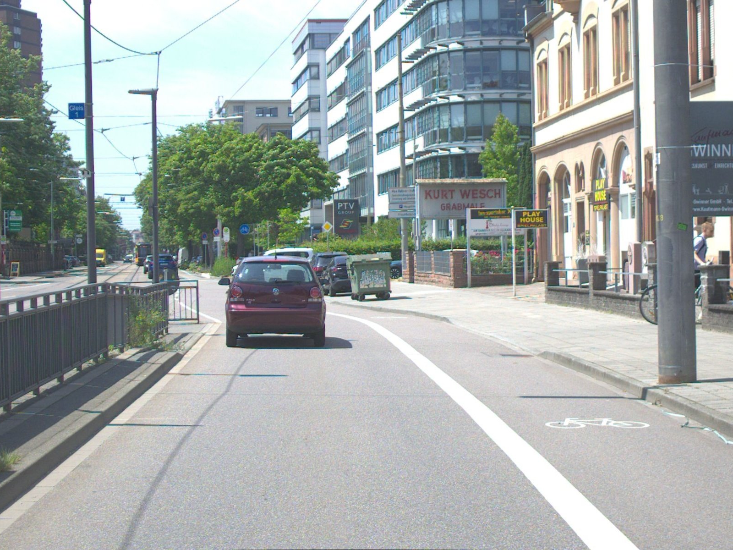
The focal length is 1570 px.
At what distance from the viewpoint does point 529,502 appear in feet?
31.5

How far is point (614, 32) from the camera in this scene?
153 ft

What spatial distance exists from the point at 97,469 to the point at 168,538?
267 centimetres

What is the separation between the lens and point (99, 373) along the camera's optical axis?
17.3 meters

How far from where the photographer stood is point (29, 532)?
852cm

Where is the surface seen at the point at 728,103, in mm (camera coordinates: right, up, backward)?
(8156, 3833, -35483)

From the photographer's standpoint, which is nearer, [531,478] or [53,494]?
[53,494]

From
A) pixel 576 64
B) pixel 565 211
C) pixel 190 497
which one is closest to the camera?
pixel 190 497

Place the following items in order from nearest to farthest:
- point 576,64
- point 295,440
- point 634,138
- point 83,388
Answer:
point 295,440
point 83,388
point 634,138
point 576,64

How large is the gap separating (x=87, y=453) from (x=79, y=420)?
1.31 meters

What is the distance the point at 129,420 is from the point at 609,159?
35493 millimetres

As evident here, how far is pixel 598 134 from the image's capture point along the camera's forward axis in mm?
48852

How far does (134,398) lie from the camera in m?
15.2

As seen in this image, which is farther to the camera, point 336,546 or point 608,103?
point 608,103

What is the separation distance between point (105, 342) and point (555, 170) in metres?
39.7

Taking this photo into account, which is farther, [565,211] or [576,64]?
[565,211]

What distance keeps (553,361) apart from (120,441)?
1039cm

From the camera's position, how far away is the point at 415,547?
8192 millimetres

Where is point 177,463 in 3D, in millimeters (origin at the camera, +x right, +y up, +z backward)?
(-1353, -1345, -11256)

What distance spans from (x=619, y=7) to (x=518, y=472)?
36832 millimetres

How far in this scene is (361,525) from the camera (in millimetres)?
8915

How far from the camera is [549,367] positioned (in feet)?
69.3

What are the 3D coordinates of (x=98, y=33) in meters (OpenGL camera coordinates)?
(-3.33, 2.98, -19.46)
